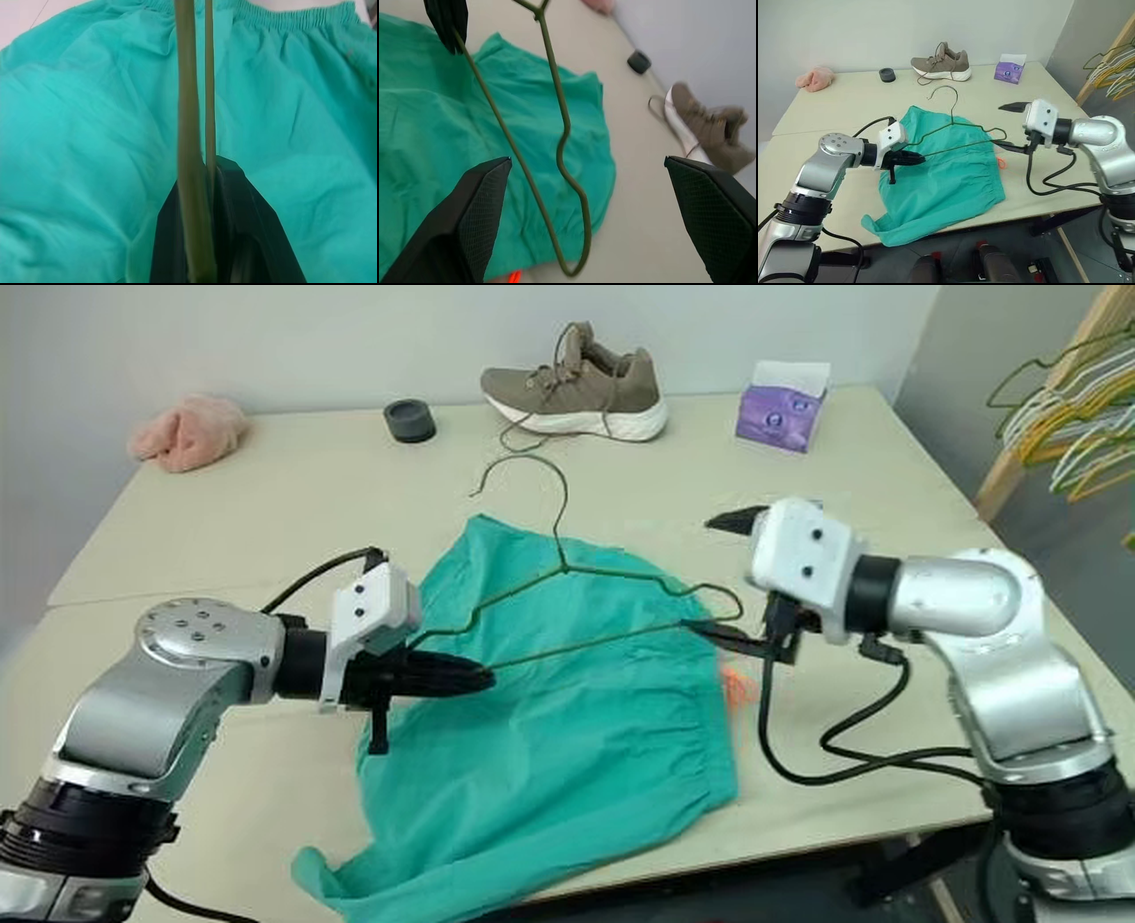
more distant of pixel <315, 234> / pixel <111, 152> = Pixel <111, 152>
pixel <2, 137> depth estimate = 19 cm
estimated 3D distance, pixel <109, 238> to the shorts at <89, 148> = 7 cm
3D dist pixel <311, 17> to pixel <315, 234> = 20 cm
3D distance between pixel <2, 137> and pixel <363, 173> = 27 cm
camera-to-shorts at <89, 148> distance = 17 cm
